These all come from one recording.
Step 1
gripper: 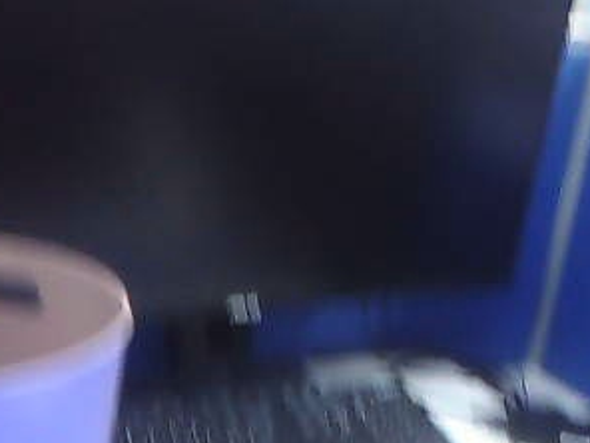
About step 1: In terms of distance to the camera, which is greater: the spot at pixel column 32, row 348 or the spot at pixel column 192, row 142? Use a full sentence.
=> Seen from the camera, of the spot at pixel column 32, row 348 and the spot at pixel column 192, row 142 the further one is the spot at pixel column 192, row 142.
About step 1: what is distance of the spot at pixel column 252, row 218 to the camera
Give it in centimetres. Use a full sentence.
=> The spot at pixel column 252, row 218 appears at a camera distance of 77.9 cm.
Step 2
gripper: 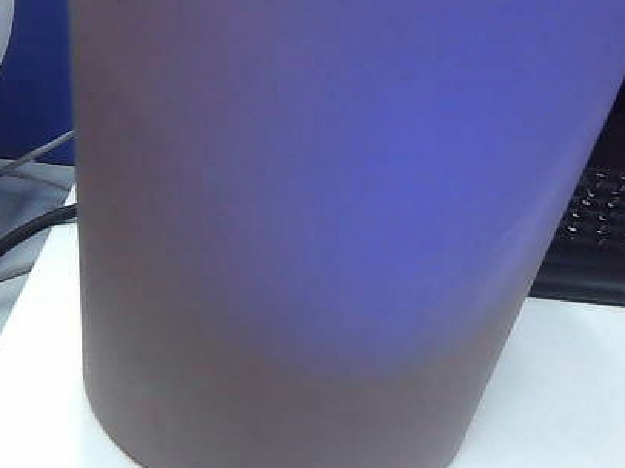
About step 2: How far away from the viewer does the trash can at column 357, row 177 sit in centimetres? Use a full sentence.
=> The trash can at column 357, row 177 lies at roughly 17.7 cm from the camera.
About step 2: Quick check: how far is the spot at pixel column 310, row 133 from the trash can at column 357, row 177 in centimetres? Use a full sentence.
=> The 3D distance between the spot at pixel column 310, row 133 and the trash can at column 357, row 177 comes to 1.7 cm.
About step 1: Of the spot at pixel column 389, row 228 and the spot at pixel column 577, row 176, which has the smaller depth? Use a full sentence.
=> Of the two, the spot at pixel column 389, row 228 and the spot at pixel column 577, row 176, the one nearest the camera is the spot at pixel column 389, row 228.
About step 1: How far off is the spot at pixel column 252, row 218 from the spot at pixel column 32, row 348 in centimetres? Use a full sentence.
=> In the real scene, the spot at pixel column 32, row 348 and the spot at pixel column 252, row 218 are separated by 26.0 cm, point to point.
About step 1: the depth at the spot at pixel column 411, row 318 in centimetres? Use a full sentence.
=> The z-distance from the camera to the spot at pixel column 411, row 318 is 108.3 cm.
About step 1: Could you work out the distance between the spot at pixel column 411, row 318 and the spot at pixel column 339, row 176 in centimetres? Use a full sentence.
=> Measured point to point, the spot at pixel column 411, row 318 and the spot at pixel column 339, row 176 are 34.0 cm apart.
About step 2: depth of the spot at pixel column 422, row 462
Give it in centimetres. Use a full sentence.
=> The z-distance from the camera to the spot at pixel column 422, row 462 is 25.2 cm.
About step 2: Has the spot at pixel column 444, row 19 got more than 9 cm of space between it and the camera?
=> yes
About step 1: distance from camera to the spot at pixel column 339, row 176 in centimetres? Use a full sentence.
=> The spot at pixel column 339, row 176 is at a depth of 79.9 cm.
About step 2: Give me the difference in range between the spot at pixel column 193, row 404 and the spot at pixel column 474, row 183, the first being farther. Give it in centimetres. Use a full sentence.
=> The extra depth of the spot at pixel column 193, row 404 over the spot at pixel column 474, row 183 is 3.5 cm.
